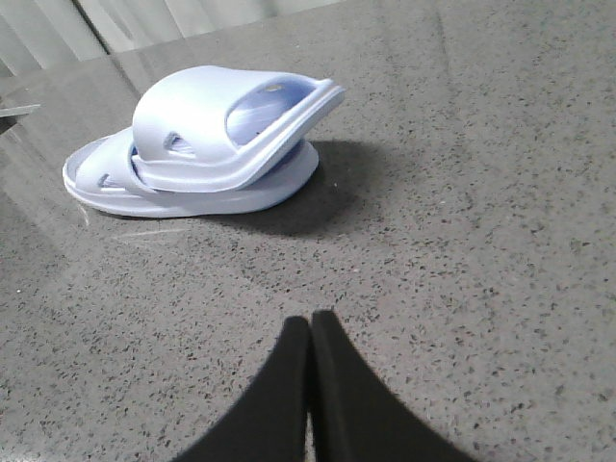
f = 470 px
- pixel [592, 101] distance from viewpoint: 28 cm
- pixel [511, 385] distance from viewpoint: 18 cm
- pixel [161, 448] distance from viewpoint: 22 cm
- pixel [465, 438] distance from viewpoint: 17 cm
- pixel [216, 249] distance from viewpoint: 32 cm
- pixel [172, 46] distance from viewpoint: 79 cm
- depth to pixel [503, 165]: 27 cm
